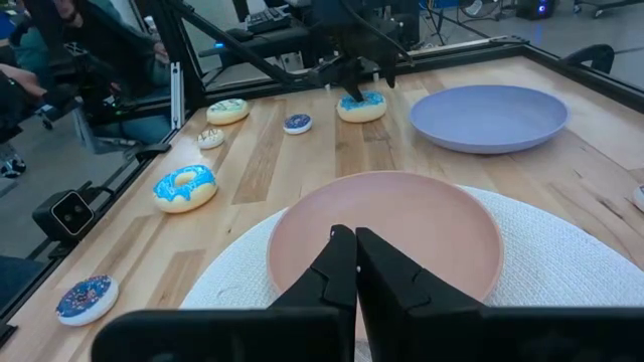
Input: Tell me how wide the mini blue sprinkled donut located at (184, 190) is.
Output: about 7.7 cm
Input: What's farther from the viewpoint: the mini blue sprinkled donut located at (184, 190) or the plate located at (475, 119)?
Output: the plate
